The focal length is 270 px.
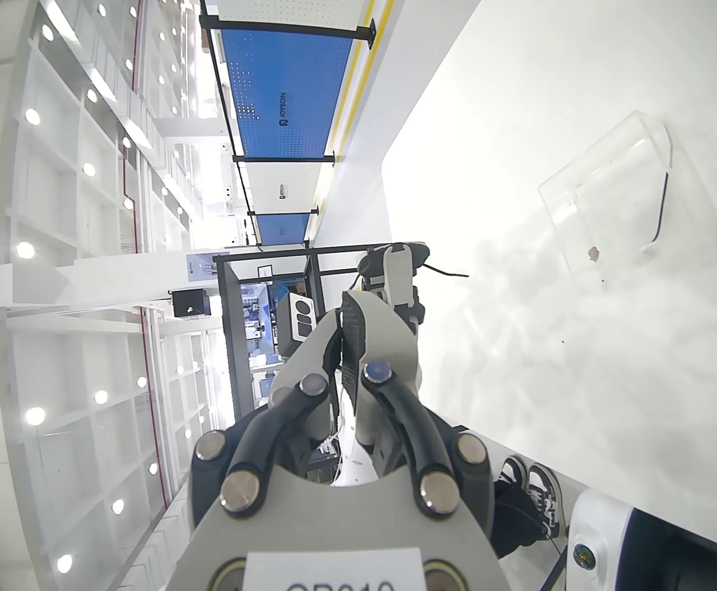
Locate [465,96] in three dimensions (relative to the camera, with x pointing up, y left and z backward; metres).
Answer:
(0.285, -0.171, -0.368)

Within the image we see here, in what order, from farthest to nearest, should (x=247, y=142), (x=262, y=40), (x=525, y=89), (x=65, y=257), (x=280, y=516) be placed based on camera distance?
(x=65, y=257)
(x=247, y=142)
(x=262, y=40)
(x=525, y=89)
(x=280, y=516)

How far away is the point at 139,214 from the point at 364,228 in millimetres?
3402

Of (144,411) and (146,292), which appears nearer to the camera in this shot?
(146,292)

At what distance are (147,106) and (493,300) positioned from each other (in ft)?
17.314

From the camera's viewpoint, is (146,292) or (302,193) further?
(302,193)

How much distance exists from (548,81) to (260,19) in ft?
5.363

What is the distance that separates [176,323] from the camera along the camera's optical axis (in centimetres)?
435.6

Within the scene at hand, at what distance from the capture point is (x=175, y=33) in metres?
4.390

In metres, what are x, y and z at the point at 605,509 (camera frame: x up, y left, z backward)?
(-0.364, -0.438, -0.402)

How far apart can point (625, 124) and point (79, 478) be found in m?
4.304

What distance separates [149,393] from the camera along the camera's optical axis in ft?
12.908

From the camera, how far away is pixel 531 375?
0.328 meters

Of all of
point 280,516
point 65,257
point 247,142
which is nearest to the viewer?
point 280,516

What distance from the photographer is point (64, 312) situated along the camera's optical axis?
2.434m

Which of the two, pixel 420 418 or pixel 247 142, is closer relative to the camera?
pixel 420 418

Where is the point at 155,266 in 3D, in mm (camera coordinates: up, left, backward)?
(307, 2198, -3022)

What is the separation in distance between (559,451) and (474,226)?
30.8cm

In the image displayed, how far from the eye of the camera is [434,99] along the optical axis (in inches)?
17.26

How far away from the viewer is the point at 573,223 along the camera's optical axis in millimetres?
257

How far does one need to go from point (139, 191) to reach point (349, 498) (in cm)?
502.1

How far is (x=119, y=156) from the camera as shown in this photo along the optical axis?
3541 mm

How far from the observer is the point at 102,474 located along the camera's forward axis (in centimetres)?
283.7
